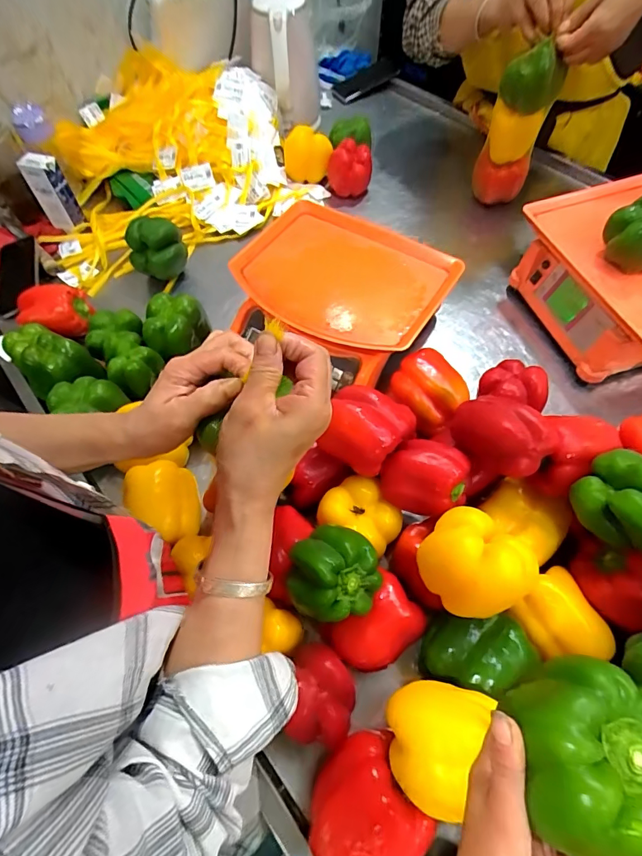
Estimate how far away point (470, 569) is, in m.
0.366
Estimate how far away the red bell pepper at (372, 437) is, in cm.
47.9
